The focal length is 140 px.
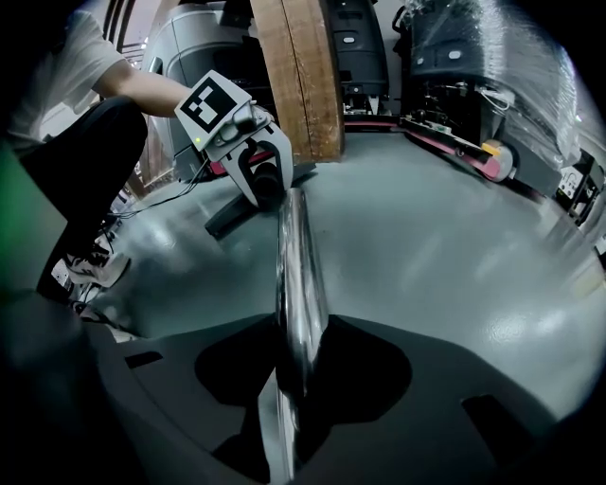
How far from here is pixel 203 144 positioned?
0.455 feet

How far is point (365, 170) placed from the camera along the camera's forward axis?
31.0 cm

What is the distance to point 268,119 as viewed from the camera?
159mm

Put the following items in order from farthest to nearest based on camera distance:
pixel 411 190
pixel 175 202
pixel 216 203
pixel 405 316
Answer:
pixel 175 202 → pixel 216 203 → pixel 411 190 → pixel 405 316

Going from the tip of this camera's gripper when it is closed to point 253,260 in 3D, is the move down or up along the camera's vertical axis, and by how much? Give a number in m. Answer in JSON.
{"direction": "up", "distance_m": 0.031}

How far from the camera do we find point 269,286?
0.513 feet

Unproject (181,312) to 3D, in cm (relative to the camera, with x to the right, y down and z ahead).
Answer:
(-16.6, 9.1, 14.6)

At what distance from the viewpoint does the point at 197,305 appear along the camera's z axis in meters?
0.15

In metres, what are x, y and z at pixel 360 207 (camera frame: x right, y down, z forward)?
(0.090, -0.059, 0.221)

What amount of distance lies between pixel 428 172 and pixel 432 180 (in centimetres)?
4.9

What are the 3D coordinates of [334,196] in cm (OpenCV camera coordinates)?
(5.4, -8.7, 25.2)

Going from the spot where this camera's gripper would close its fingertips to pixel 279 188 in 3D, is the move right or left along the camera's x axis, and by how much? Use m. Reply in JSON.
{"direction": "left", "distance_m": 0.033}

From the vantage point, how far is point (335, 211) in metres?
0.22

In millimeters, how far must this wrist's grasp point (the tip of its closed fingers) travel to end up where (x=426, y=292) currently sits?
136

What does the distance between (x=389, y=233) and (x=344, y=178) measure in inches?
6.92

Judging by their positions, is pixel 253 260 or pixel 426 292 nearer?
pixel 426 292

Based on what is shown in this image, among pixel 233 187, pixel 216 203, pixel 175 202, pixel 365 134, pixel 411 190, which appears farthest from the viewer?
pixel 365 134

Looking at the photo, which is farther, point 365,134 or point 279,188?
point 365,134

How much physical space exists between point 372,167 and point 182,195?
683 mm

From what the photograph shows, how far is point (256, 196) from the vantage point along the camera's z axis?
212mm

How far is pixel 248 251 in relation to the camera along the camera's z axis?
0.20 metres

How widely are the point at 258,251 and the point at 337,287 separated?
11.6cm

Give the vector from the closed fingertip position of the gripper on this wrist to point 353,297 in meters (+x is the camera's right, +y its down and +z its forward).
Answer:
(0.055, 0.001, 0.027)

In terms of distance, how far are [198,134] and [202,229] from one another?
7.33 inches

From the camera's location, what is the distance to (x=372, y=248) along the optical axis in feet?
0.55

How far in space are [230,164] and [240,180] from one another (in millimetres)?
29

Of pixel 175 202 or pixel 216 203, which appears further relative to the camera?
pixel 175 202
